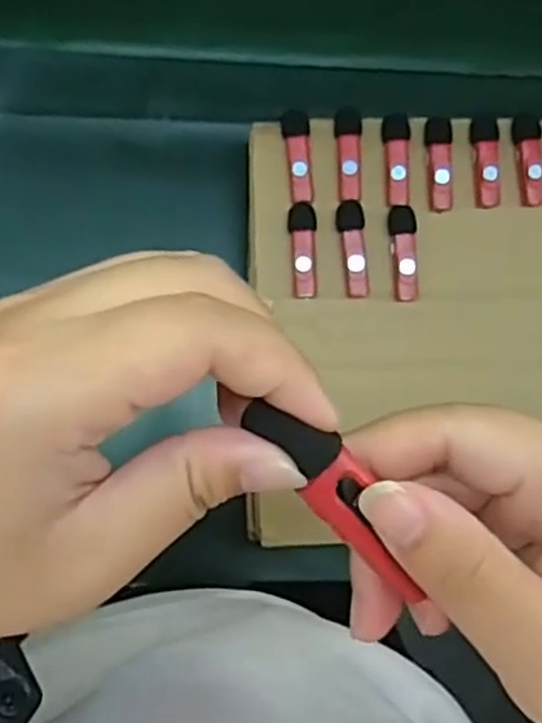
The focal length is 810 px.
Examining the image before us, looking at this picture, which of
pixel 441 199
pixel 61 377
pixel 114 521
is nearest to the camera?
pixel 61 377

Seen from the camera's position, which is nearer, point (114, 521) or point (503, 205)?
point (114, 521)

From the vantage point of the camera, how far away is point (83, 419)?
0.518 ft

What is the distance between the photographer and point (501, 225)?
0.583 metres

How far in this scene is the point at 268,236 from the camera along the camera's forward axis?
568mm

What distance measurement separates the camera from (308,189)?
560 mm

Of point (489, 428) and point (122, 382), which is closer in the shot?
point (122, 382)

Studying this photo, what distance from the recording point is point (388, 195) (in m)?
0.569

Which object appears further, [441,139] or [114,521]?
[441,139]

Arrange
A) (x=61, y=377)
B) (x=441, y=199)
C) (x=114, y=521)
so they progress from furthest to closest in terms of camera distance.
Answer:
(x=441, y=199), (x=114, y=521), (x=61, y=377)

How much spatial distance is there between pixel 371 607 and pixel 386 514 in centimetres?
3.5

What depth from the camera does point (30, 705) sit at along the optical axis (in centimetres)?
23.9

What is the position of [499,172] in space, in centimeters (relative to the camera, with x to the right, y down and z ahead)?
(16.2, -13.3, 57.9)

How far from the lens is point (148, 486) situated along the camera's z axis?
179mm

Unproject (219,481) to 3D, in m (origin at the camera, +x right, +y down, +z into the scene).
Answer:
(-0.012, 0.027, 0.183)

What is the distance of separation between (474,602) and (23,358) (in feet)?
0.364

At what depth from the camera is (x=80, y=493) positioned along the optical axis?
0.175 meters

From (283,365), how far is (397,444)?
0.139 ft

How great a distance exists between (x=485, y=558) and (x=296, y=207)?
1.343 ft

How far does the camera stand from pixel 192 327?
16.4cm

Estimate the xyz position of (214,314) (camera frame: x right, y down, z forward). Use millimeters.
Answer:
(-12, -10, 167)

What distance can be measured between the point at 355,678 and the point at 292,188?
0.330m

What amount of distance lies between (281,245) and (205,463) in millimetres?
396
